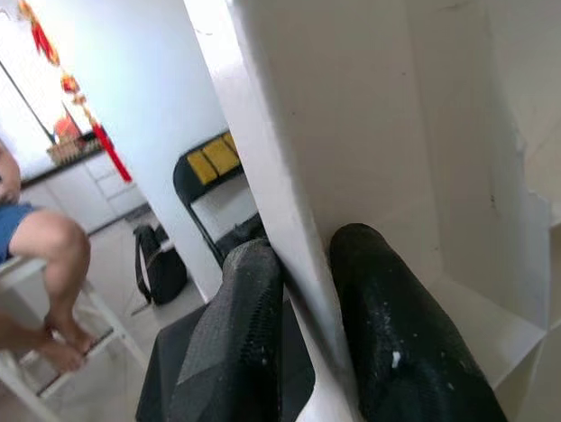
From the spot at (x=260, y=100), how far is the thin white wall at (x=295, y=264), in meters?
Approx. 0.033 m.
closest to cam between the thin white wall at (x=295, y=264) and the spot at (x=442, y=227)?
The thin white wall at (x=295, y=264).
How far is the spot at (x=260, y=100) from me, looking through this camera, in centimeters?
Approx. 6.2 cm.
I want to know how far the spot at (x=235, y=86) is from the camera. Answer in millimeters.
Approx. 67 mm.
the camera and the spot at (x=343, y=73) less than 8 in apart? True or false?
True.
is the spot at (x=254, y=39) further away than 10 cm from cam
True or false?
False.
